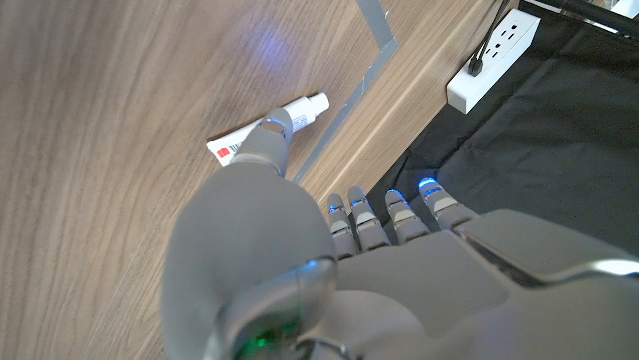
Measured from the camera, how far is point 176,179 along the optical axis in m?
0.203

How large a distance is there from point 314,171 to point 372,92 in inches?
5.06

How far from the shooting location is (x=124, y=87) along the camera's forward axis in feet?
0.455

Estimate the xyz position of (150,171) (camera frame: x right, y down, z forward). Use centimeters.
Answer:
(-14.1, -1.5, 18.4)

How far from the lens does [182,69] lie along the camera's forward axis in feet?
0.495

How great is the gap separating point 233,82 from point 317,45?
0.081 m

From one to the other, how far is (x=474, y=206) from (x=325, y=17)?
504 millimetres

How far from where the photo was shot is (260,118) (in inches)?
8.41

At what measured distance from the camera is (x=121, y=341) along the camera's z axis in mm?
325

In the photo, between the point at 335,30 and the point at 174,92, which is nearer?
the point at 174,92

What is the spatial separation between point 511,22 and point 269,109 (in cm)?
43.0

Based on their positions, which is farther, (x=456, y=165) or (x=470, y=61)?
(x=456, y=165)

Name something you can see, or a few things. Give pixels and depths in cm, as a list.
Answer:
- toothpaste tube [299, 112]: 21.4 cm
- power strip [495, 53]: 37.1 cm

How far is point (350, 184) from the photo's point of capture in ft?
1.471

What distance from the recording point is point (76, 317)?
9.51 inches

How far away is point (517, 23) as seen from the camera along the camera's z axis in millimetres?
359

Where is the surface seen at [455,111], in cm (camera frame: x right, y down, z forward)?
(32.5, -17.5, 53.1)

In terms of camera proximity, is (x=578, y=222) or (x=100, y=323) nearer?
(x=100, y=323)
